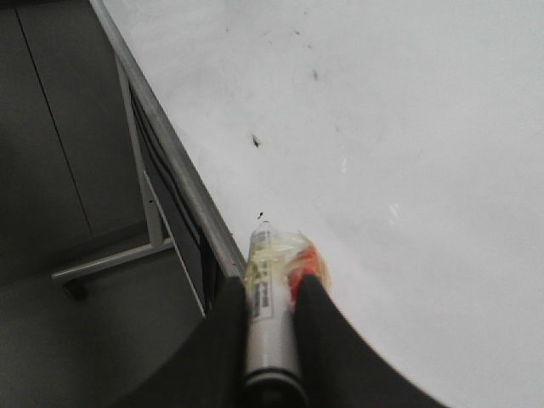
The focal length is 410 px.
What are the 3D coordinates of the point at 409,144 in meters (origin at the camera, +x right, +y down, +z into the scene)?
(0.080, -0.031, 0.250)

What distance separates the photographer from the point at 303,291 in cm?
10.2

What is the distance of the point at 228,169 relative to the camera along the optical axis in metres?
0.346

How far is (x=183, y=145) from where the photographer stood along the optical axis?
39.4 centimetres

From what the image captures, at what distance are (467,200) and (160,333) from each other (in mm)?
1133

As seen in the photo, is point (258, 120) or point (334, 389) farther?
point (258, 120)

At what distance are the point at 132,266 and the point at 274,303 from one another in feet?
4.292

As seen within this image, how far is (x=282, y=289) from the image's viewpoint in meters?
0.108

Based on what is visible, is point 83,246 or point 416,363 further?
point 83,246

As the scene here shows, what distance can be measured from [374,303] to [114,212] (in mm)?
1079

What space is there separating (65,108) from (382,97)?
82.9 centimetres

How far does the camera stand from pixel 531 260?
197 millimetres

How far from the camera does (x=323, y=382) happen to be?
0.072m

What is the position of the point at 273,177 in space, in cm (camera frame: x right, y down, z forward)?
(-0.2, -1.4, 31.3)

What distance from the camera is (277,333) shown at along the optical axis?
0.305ft

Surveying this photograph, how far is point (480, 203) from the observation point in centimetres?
21.7

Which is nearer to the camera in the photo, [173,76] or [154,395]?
[154,395]

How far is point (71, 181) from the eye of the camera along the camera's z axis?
3.462ft

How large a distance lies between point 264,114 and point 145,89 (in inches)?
7.48

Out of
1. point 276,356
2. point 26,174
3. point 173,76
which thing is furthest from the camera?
point 26,174

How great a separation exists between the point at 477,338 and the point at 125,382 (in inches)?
44.16

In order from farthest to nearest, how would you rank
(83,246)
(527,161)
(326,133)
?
(83,246) → (326,133) → (527,161)

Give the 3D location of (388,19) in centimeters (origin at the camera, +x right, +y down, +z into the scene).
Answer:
(7.7, -12.0, 28.5)
